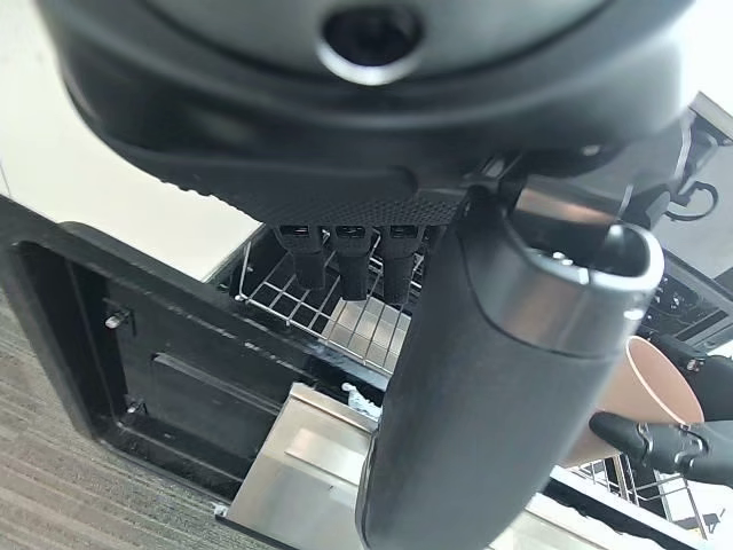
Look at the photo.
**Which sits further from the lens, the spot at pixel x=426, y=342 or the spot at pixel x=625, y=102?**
the spot at pixel x=426, y=342

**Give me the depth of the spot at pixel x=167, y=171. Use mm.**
58 millimeters

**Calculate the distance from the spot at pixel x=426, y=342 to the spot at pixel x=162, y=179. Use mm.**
57 millimeters

